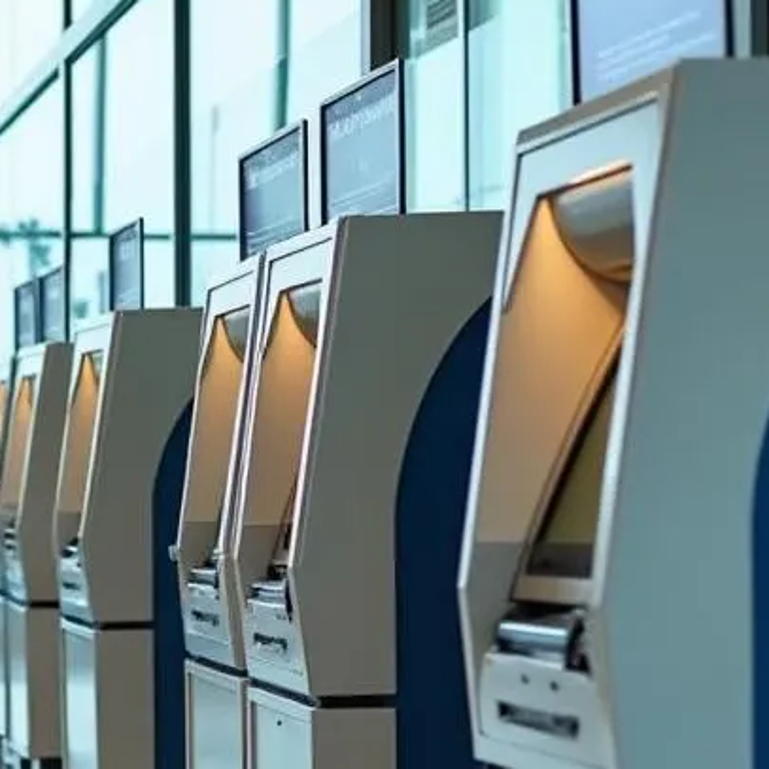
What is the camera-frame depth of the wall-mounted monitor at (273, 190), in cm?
748.0
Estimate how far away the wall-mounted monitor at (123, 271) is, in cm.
964.1
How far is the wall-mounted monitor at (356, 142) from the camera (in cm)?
664.1
